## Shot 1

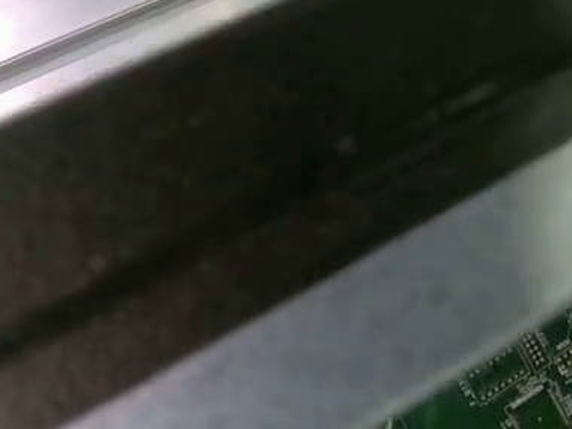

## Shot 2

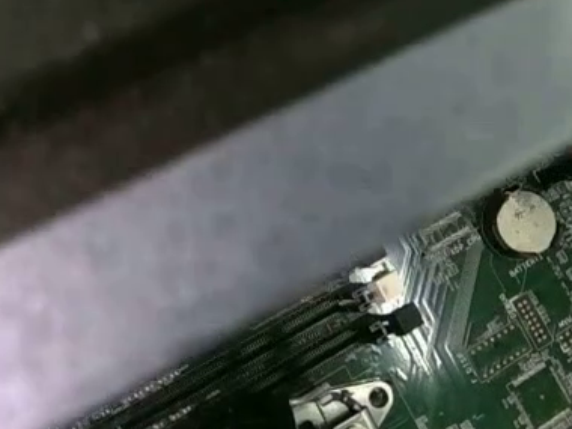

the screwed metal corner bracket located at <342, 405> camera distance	17.0 centimeters
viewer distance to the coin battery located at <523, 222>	18.9 centimeters
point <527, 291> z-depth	19.3 centimeters
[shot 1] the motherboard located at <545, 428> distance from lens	19.1 centimeters
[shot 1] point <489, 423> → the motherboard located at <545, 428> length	1.8 centimeters
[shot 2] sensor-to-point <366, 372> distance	17.7 centimeters
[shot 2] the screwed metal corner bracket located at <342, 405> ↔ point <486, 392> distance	4.6 centimeters
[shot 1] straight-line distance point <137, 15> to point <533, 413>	18.0 centimeters
